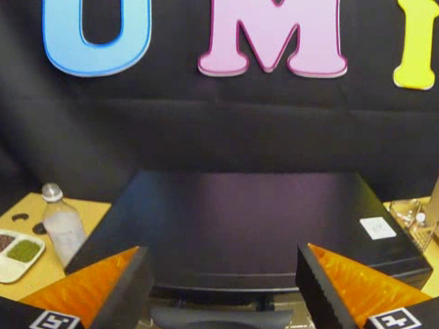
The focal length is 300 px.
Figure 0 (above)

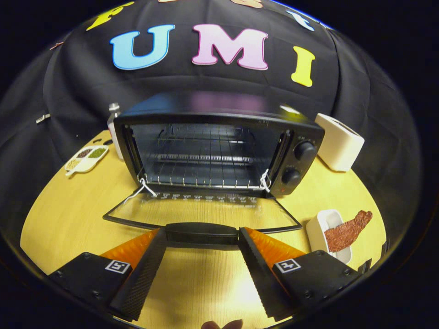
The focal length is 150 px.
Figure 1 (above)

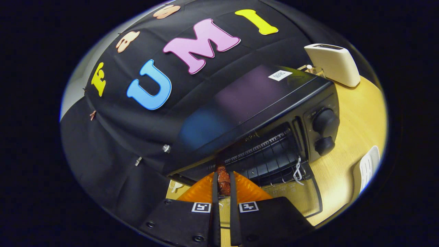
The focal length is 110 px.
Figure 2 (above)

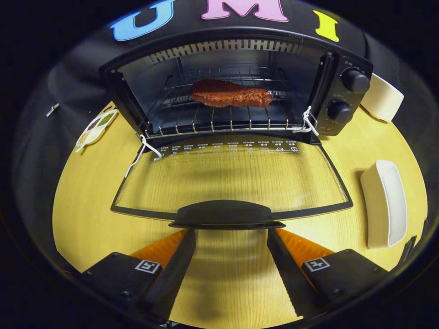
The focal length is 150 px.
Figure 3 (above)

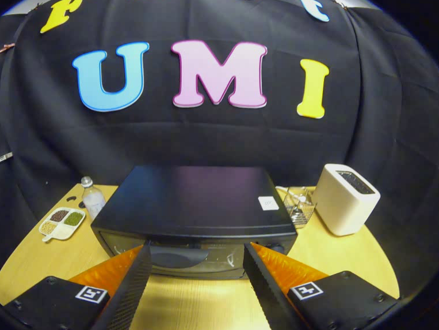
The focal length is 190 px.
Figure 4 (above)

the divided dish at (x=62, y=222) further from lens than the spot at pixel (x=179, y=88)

no

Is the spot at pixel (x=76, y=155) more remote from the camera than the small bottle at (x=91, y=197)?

yes

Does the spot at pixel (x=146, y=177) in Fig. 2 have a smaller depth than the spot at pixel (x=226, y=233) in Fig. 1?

no

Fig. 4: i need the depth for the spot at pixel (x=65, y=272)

25.6 cm

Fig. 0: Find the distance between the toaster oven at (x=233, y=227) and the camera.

27.3 cm

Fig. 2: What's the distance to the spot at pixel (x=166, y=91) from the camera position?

59.1 cm

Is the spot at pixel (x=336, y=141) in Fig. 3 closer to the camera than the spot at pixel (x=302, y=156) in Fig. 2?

no

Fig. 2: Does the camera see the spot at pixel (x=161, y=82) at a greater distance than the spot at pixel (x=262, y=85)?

yes

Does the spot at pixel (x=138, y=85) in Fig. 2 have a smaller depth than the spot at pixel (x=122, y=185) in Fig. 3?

no

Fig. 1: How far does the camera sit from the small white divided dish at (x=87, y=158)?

35.0 cm

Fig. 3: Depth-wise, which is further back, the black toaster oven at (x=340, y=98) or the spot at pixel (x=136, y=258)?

the black toaster oven at (x=340, y=98)

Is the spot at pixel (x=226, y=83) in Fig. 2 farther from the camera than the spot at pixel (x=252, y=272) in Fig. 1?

yes

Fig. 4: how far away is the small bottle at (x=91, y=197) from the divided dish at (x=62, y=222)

19.9 cm

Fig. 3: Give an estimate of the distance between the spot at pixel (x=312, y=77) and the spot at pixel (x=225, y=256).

28.1 cm

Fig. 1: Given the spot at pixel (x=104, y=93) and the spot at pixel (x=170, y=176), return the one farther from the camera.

the spot at pixel (x=104, y=93)

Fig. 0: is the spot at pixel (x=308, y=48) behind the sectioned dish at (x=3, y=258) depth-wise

yes

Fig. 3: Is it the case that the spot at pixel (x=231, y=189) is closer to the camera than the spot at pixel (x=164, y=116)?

yes

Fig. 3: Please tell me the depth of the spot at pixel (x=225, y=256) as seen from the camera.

14.4 cm

